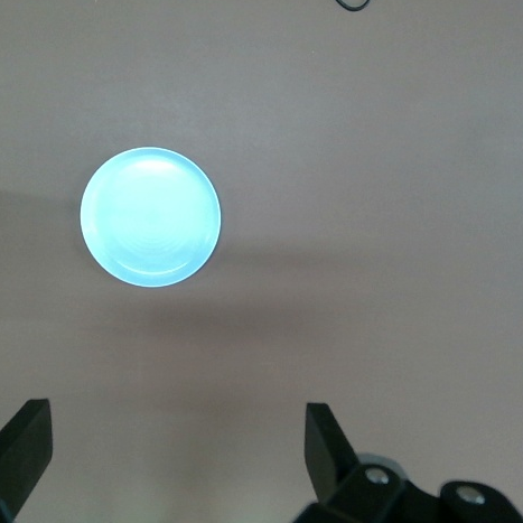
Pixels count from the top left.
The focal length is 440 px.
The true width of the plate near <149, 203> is 186 millimeters.
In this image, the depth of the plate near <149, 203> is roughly 587 millimeters.
